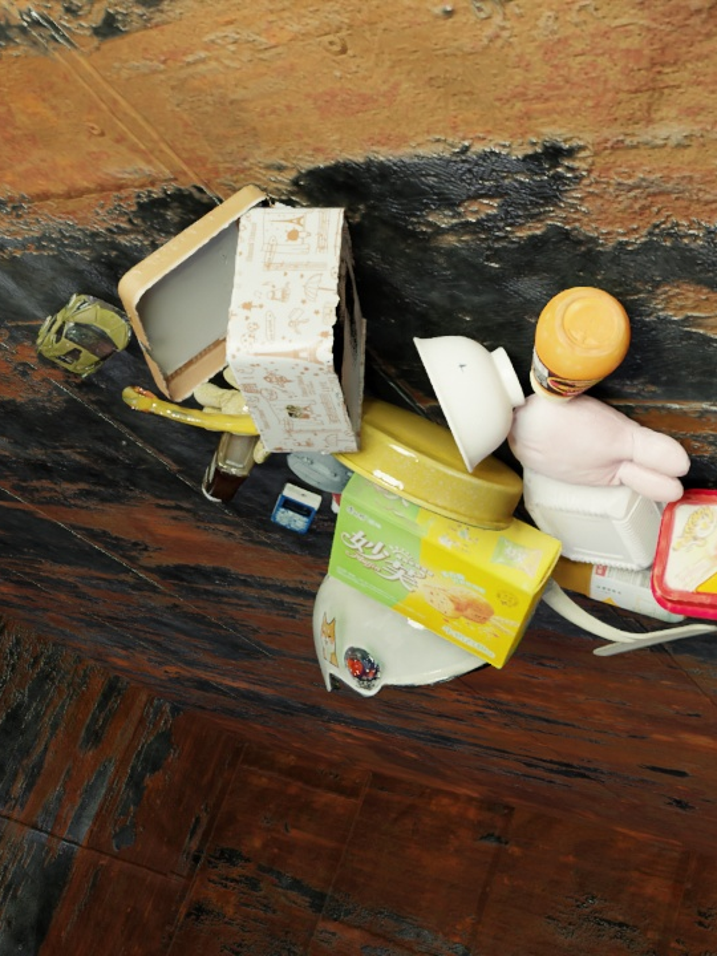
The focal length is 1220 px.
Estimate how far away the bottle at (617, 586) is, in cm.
127.4
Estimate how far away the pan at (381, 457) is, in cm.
106.5
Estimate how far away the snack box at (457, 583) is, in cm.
119.7
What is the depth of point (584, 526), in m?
1.131
